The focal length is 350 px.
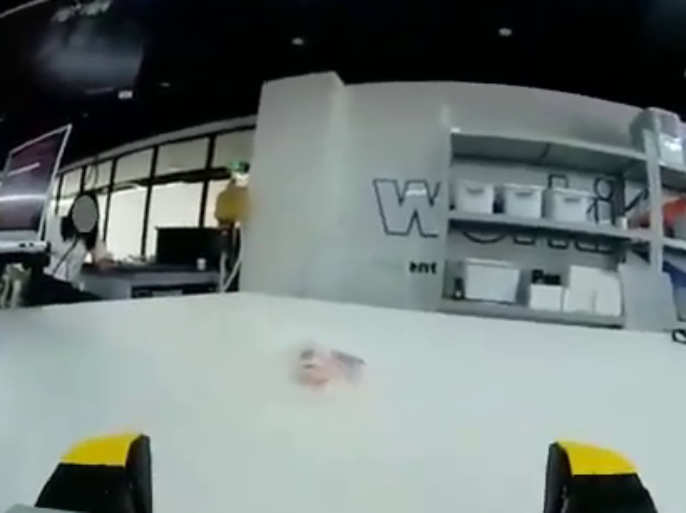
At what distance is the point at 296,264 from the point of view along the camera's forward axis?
2.985 metres

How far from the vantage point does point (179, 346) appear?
17.37 inches

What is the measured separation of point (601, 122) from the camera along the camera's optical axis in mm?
2497

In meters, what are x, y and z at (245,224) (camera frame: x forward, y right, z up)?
(3.027, -0.861, 0.287)

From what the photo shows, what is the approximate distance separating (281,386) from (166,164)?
188.14 inches

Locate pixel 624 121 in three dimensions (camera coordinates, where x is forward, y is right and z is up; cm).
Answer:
(242.5, 272.3, 138.7)

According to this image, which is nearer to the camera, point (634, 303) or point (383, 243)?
point (634, 303)

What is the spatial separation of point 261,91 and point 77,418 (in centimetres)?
354.5

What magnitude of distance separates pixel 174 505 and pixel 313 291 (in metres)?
2.819

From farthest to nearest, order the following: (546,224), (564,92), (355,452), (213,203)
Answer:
(213,203)
(564,92)
(546,224)
(355,452)

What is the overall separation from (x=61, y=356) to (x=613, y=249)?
346.3 centimetres

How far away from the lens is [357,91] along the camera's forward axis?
3.102 meters

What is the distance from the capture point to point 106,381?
27.2cm

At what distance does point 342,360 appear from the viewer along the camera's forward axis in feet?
1.253

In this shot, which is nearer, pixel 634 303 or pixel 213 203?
pixel 634 303

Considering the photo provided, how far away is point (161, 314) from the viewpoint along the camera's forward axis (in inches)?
25.80

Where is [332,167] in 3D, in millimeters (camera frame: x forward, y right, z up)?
(2983, -92, 768)

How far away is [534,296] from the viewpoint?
2.176 m

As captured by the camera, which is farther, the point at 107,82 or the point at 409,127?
the point at 409,127

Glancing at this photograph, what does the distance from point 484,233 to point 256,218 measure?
197.1 cm

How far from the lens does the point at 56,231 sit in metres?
1.732

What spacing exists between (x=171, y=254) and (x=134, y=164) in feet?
6.152

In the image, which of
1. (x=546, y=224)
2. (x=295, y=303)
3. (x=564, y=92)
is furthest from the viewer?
(x=564, y=92)
